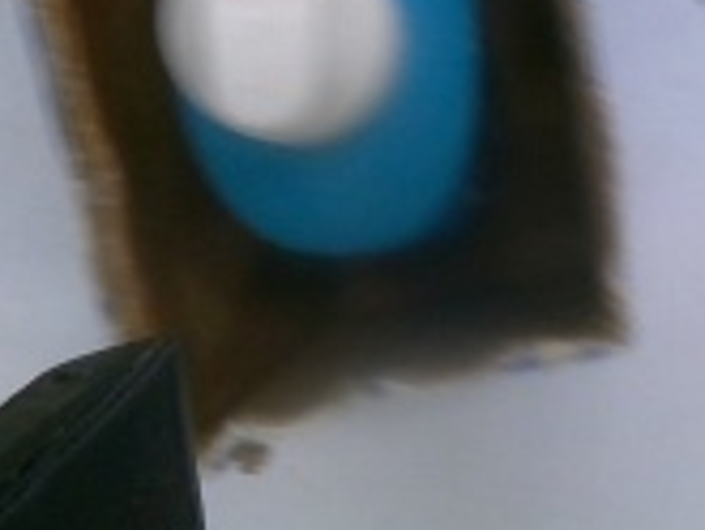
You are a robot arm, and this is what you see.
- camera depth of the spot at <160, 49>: 0.223 meters
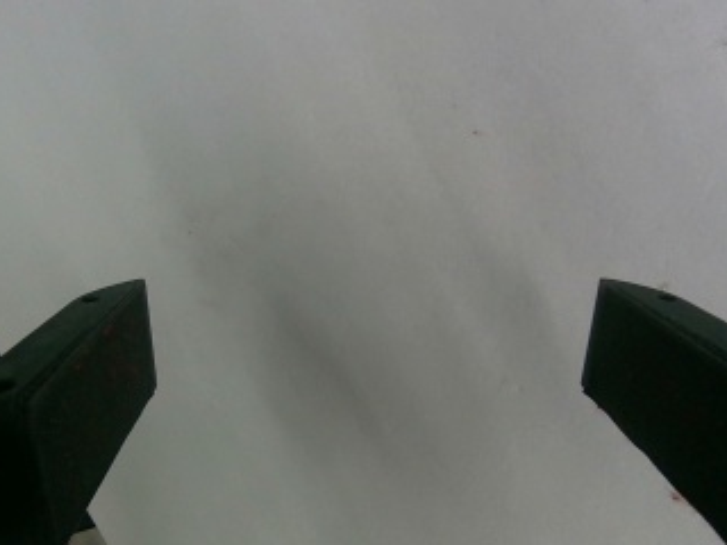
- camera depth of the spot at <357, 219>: 0.126 meters
